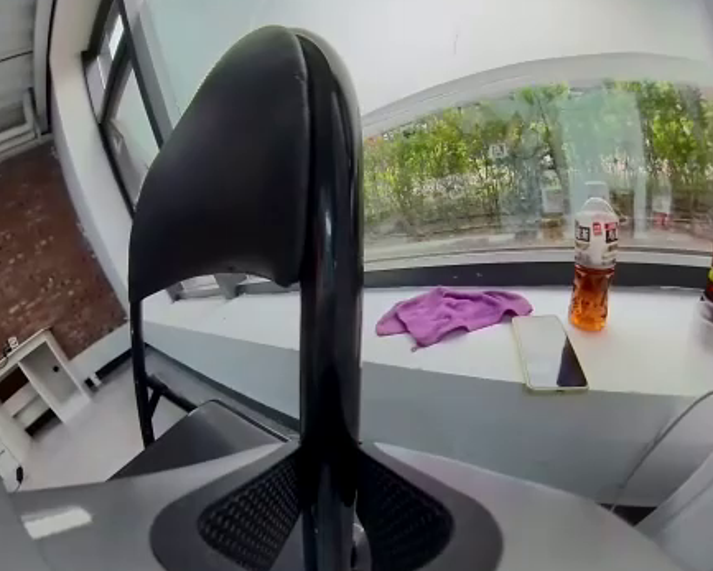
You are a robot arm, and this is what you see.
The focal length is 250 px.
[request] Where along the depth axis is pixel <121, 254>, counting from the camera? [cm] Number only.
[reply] 126.1
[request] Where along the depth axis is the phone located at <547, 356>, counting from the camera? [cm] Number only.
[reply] 29.1
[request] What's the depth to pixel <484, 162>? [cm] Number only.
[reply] 50.3
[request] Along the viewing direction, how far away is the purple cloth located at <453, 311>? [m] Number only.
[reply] 0.448
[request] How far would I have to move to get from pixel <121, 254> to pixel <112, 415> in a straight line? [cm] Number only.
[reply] 118.2
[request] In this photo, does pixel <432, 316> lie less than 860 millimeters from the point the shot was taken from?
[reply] yes
